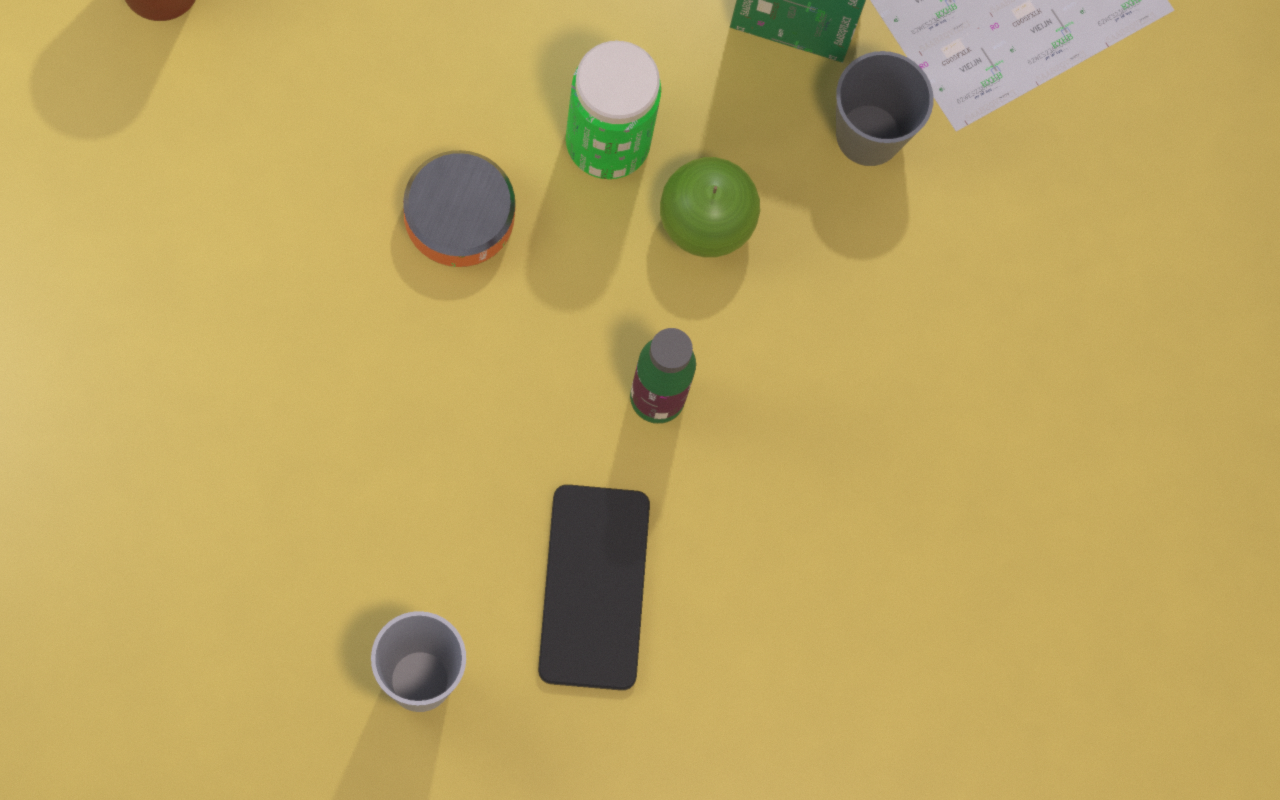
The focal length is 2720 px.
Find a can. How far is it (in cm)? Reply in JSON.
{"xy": [459, 208], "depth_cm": 205.7}
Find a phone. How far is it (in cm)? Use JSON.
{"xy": [594, 587], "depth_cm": 201.5}
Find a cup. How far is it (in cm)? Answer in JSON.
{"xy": [418, 660], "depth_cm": 199.6}
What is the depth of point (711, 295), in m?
2.089
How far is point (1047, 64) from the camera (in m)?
2.159
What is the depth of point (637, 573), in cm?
202.0
